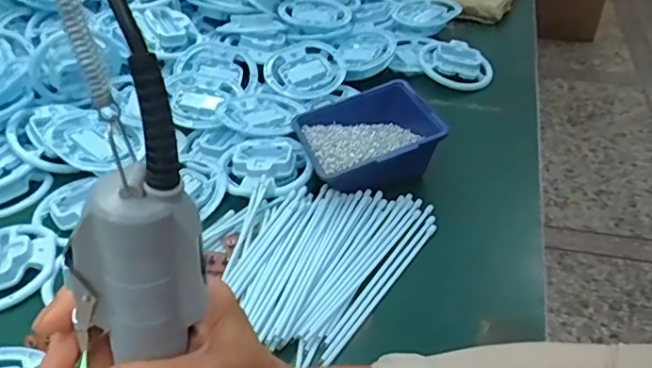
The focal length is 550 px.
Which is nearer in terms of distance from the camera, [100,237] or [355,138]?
[100,237]

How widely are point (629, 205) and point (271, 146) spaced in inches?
53.66

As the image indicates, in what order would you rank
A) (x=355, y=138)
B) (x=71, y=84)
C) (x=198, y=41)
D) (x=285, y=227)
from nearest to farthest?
1. (x=285, y=227)
2. (x=355, y=138)
3. (x=71, y=84)
4. (x=198, y=41)

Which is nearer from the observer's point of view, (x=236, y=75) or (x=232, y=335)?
(x=232, y=335)

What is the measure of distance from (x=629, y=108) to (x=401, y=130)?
1526 mm

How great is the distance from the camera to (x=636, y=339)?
1.294 metres

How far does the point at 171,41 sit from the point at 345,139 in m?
0.294

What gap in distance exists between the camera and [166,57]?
0.722 m

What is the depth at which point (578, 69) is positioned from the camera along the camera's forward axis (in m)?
1.882

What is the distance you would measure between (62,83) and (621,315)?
129.7 centimetres

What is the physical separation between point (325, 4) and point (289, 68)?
0.520 ft

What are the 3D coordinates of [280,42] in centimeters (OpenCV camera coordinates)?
(-6.2, -19.2, 75.0)

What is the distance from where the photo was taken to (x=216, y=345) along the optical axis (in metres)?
0.250

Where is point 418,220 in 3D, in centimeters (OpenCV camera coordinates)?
(9.3, 3.6, 54.4)

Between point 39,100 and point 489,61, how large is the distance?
58.8 centimetres

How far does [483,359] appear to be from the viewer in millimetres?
335

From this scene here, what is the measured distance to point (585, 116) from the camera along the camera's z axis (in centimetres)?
181.1

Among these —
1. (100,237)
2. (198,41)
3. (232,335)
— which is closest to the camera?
(100,237)

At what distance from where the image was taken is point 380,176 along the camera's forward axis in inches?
22.02

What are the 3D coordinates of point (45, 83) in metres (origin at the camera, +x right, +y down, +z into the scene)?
(-0.335, -0.120, 0.662)

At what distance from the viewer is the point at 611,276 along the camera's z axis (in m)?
1.387

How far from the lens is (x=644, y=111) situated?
178.0 centimetres

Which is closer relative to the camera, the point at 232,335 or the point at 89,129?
the point at 232,335
